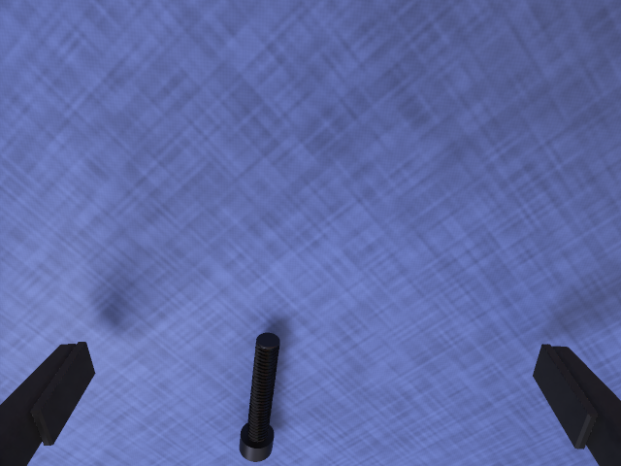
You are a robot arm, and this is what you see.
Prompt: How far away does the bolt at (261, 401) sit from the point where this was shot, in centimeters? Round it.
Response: 12 centimeters or so.

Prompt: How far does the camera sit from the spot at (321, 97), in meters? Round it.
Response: 0.09 meters, roughly.

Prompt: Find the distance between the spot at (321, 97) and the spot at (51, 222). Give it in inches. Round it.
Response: I get 3 inches.

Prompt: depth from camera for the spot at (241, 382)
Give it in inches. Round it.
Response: It's about 5 inches away.

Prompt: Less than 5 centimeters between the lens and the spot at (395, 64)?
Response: no

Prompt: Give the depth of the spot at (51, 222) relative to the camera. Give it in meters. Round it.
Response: I'd say 0.10 meters.

